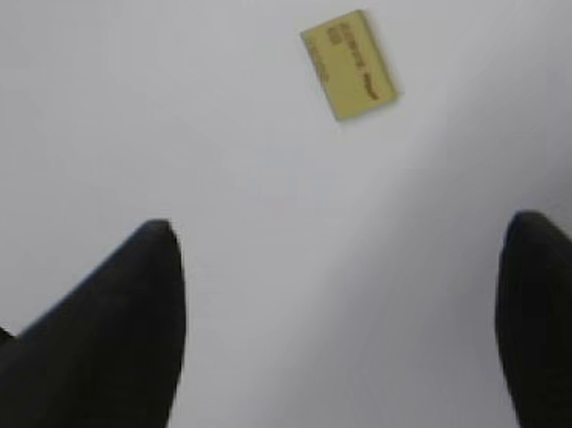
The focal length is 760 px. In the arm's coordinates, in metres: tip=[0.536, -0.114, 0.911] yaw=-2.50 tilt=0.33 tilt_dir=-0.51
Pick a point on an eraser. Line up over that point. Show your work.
Eraser: pixel (347, 64)
Where the gripper would land: (390, 140)
Offset right in the image ≈ -0.014 m
Offset up in the image ≈ 0.025 m
Image right, in the arm's axes = (cos(yaw), sin(yaw)) = (cos(-2.50), sin(-2.50)) = (-0.801, -0.598)
Image up, in the arm's axes = (-sin(yaw), cos(yaw)) = (0.598, -0.801)
Move = offset right × image right + offset up × image up = -0.014 × (-0.801, -0.598) + 0.025 × (0.598, -0.801) = (0.026, -0.012) m
New position = tip + move = (0.536, -0.114) + (0.026, -0.012) = (0.562, -0.126) m
Distance to move = √(0.026² + (-0.012)²) = 0.029 m
Lined up before the move (within 0.02 m)? 0.029 ≥ 0.02, so no
